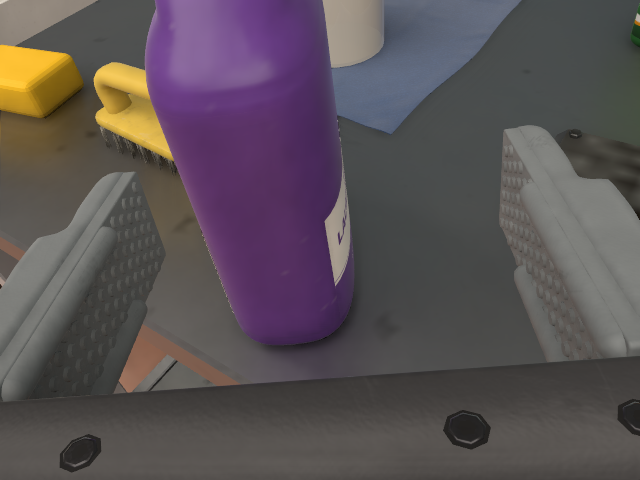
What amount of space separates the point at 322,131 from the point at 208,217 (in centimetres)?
7.5

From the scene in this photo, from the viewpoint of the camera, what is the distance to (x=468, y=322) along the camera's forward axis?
37.7cm

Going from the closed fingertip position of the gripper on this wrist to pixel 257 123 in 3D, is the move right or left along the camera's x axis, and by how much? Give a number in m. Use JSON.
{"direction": "left", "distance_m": 0.028}

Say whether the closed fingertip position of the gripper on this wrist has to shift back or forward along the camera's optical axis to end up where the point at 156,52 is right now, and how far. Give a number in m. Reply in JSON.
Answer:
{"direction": "forward", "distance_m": 0.099}

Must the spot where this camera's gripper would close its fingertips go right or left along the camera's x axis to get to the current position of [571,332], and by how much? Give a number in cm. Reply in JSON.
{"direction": "right", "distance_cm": 4.6}

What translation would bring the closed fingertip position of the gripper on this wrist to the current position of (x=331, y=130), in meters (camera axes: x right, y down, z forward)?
(0.006, -0.046, 0.143)

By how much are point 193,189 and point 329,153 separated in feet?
0.24

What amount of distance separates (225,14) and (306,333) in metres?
0.20

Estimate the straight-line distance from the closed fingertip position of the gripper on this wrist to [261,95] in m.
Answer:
0.11

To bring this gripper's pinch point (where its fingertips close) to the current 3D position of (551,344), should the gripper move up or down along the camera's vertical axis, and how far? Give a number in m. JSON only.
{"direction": "down", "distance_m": 0.032}

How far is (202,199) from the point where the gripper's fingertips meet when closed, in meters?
0.15

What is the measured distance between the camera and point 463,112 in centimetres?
54.1

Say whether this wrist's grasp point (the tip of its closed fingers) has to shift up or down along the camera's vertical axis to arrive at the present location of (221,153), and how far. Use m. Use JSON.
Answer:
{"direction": "up", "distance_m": 0.028}

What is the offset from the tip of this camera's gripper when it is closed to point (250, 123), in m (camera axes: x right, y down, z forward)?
(-0.031, -0.040, 0.097)

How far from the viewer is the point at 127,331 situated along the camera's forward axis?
0.431ft

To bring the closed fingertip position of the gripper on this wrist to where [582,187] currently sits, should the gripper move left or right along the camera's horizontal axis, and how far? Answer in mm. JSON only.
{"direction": "right", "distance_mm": 52}

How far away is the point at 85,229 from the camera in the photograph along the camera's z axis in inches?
5.01

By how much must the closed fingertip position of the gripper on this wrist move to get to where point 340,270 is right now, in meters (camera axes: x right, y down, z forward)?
(0.012, 0.031, 0.198)

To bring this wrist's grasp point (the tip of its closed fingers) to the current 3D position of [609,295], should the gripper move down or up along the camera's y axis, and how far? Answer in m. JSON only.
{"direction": "down", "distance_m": 0.021}

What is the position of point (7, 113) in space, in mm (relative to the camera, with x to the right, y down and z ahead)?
(-360, -146, 650)
